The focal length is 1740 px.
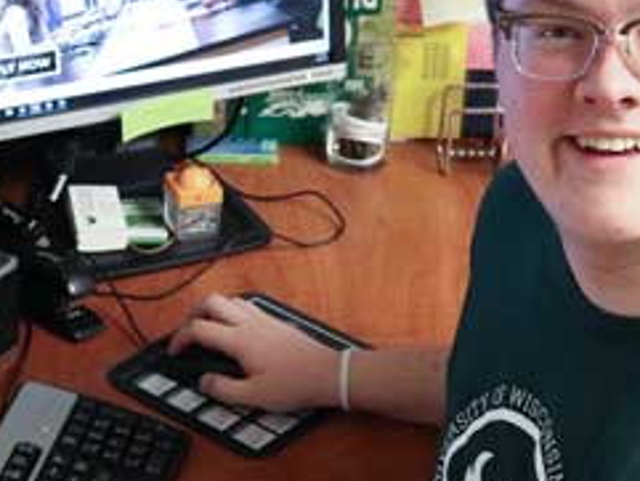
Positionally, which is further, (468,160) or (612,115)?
(468,160)

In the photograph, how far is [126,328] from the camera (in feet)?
5.52

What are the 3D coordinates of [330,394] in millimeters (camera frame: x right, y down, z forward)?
(10, 139, 1561)

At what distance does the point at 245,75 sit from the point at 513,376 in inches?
26.2

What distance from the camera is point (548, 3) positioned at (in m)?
1.13

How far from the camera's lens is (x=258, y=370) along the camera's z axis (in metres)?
1.58

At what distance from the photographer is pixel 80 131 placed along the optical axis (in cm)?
188

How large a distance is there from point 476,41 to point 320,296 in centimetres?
41

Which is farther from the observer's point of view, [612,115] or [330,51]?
[330,51]

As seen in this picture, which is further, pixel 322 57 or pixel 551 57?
pixel 322 57

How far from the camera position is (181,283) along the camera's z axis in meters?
1.76

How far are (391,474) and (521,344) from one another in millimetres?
273

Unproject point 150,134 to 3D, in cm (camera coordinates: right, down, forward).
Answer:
(-19, -12, 196)

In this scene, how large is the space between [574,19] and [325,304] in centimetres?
66

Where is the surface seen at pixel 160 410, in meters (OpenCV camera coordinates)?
(-0.14, 0.15, 1.57)

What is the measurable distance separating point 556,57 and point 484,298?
28cm

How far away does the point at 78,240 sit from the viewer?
5.82 feet

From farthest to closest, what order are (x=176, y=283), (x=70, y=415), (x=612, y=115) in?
(x=176, y=283), (x=70, y=415), (x=612, y=115)

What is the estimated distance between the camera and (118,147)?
1913mm

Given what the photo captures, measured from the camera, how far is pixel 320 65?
189 cm

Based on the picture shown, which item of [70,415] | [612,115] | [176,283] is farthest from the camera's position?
[176,283]

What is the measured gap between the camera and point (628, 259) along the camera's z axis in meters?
1.18

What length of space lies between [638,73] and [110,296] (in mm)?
759
